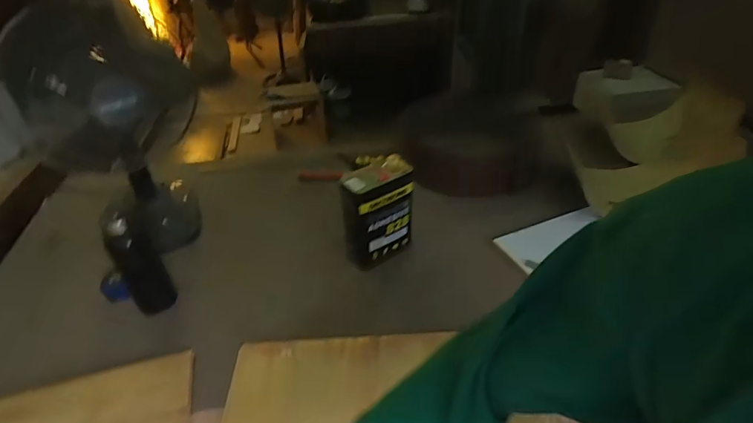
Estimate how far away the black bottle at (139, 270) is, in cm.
91.7
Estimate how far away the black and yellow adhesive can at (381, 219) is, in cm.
105.6
